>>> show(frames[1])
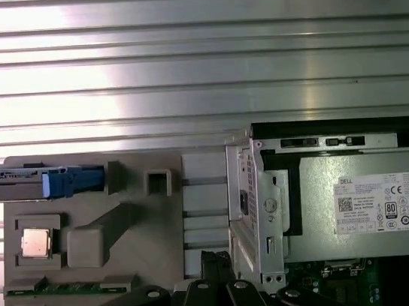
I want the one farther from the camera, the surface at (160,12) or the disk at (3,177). surface at (160,12)
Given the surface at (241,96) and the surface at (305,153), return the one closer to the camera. surface at (305,153)
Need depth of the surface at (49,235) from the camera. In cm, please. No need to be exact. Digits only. 35
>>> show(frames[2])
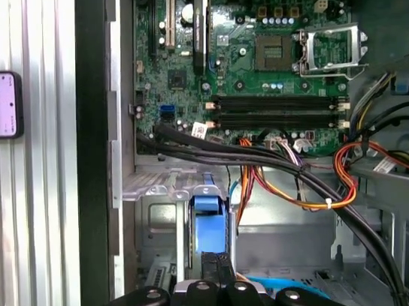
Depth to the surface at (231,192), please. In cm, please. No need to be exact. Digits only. 29
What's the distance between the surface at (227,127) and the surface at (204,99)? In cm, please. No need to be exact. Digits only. 4
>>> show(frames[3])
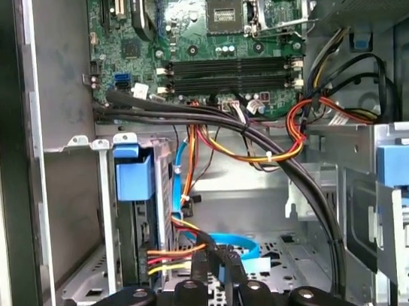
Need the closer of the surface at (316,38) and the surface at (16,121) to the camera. surface at (16,121)
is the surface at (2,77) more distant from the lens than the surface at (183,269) no
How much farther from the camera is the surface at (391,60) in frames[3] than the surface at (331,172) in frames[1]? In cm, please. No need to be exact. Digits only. 12
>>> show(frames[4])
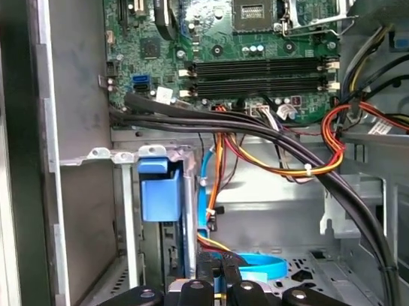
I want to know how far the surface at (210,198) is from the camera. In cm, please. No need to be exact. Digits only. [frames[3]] 37
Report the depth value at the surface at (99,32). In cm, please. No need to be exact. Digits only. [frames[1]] 37
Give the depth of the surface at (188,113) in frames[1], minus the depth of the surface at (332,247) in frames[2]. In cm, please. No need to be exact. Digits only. 6
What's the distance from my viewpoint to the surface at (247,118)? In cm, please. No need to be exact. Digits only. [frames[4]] 26
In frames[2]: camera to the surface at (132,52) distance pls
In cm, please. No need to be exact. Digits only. 33
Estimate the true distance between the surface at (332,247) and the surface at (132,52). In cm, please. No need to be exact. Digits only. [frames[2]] 30
